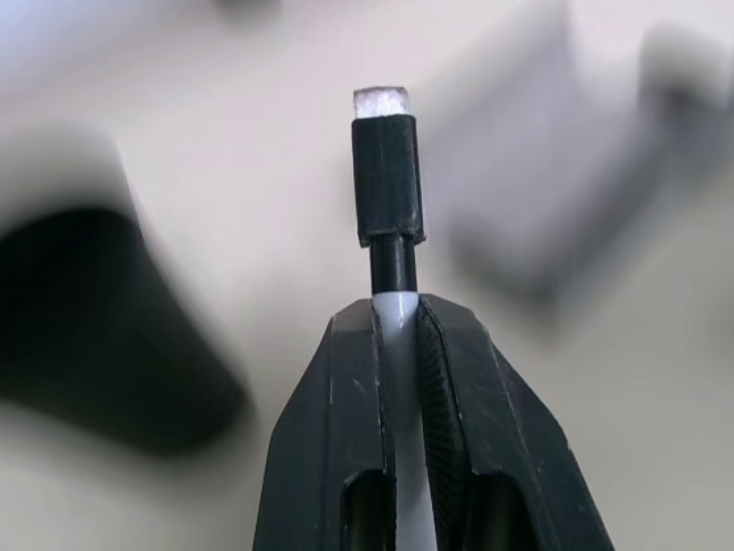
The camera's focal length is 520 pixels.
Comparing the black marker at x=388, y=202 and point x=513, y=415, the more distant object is the black marker at x=388, y=202.
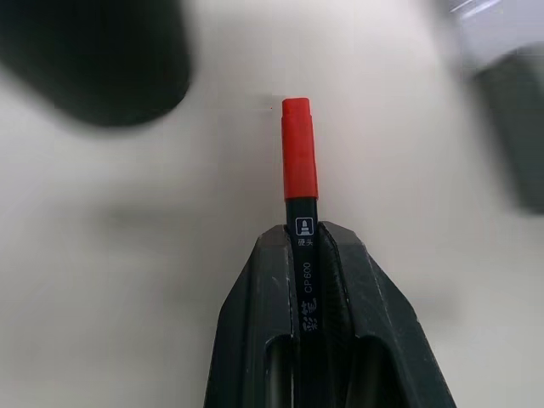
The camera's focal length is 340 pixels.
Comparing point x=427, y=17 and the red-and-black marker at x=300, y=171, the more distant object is point x=427, y=17.
